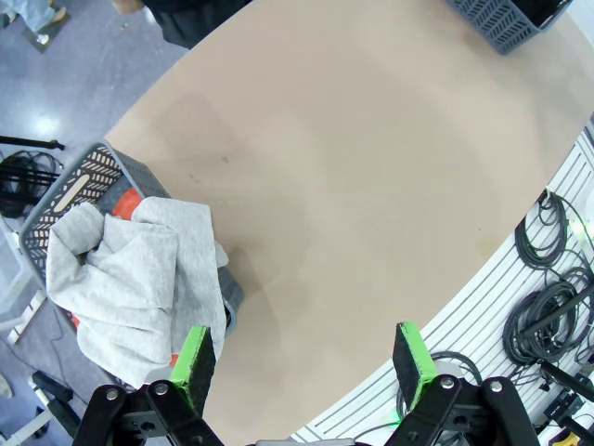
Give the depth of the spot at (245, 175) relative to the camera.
Around 49.9cm.
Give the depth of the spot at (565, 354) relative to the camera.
Around 63.3cm.
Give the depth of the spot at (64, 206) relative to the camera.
Around 42.9cm.
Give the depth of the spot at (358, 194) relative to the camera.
Around 49.6cm.
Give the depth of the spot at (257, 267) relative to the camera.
Around 50.2cm.
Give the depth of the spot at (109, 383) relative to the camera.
Around 139.1cm.
